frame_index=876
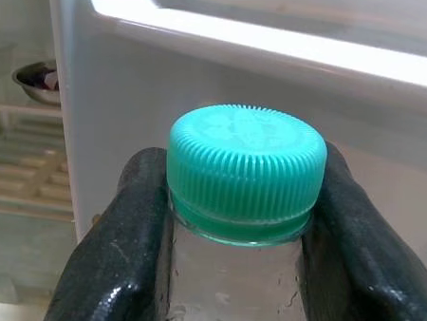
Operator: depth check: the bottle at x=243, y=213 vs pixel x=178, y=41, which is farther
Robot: pixel x=178, y=41
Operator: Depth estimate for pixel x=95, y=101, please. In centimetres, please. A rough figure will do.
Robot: about 23 cm
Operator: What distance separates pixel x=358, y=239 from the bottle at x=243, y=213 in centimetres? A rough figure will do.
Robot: about 2 cm
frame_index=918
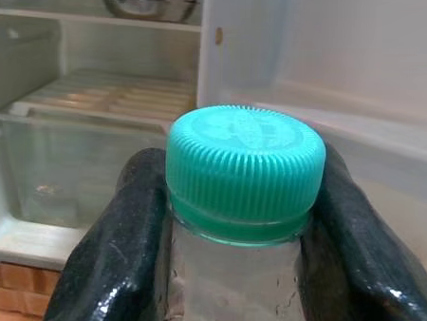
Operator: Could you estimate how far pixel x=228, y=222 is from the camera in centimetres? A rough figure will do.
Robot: about 7 cm
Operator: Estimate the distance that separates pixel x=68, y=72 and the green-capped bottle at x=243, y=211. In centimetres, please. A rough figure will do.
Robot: about 86 cm
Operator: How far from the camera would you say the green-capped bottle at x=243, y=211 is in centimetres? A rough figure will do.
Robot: about 7 cm
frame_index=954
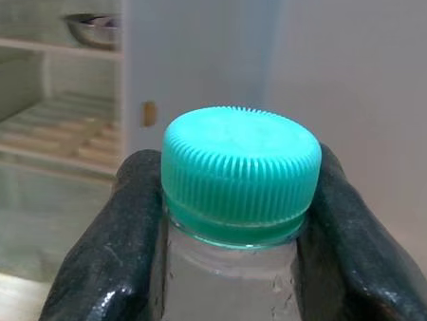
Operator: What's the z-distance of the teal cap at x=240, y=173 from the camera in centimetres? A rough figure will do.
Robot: about 6 cm
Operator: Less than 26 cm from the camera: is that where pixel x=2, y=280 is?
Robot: no
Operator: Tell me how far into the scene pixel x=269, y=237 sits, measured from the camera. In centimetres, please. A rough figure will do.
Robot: about 7 cm
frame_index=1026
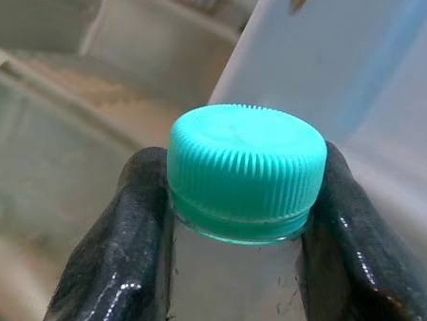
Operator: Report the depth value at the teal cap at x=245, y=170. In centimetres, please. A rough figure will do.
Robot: about 6 cm
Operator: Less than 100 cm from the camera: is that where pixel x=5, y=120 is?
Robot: yes
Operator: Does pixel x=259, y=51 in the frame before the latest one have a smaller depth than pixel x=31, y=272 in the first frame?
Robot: yes
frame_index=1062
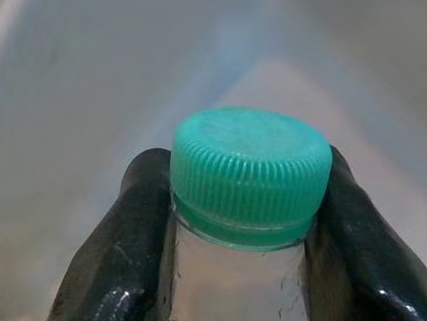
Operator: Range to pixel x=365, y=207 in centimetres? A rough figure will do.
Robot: about 7 cm
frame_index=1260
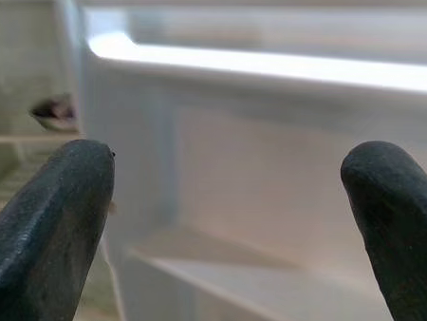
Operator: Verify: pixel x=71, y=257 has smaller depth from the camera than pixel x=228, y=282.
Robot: yes
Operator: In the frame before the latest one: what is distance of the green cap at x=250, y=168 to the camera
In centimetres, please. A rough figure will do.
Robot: about 6 cm
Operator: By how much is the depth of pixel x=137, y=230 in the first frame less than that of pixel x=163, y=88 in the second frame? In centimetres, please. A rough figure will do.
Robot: 72 cm
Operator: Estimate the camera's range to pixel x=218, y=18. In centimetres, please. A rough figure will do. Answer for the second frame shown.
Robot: about 32 cm
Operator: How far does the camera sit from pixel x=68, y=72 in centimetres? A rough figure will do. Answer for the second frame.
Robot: about 84 cm
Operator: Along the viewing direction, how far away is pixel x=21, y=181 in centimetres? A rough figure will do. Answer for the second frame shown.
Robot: about 71 cm
